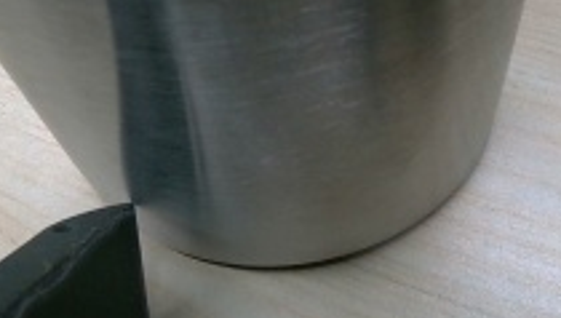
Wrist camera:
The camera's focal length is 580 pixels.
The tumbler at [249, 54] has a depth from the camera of 0.06 meters.
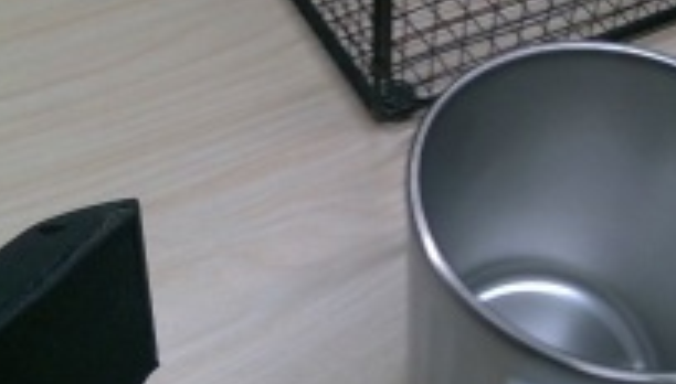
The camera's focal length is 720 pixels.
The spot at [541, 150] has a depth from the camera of 0.19 meters.
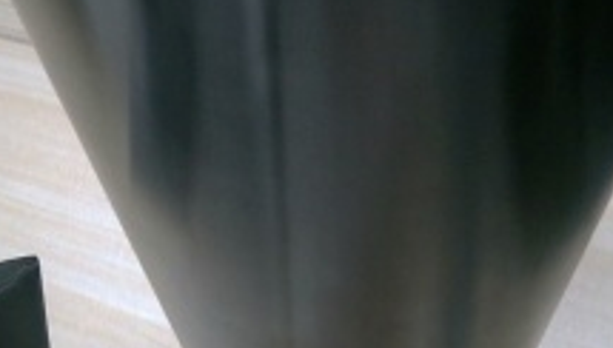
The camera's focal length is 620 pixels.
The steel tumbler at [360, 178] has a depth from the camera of 0.07 meters.
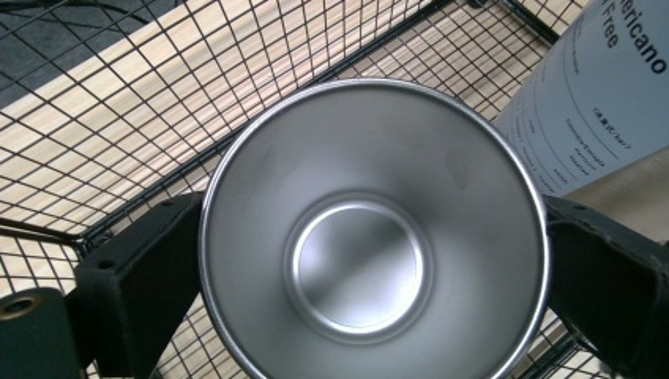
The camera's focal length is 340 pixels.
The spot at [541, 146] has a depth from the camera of 0.12 meters.
